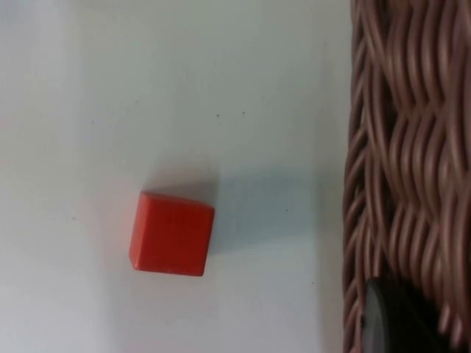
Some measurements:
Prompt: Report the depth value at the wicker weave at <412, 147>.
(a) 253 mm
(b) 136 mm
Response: b

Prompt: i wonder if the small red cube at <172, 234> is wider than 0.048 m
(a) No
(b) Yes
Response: a

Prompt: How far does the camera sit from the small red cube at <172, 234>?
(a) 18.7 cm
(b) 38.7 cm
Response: a

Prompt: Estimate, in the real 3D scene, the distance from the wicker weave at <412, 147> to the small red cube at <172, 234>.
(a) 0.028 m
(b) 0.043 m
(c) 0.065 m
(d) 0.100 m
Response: d

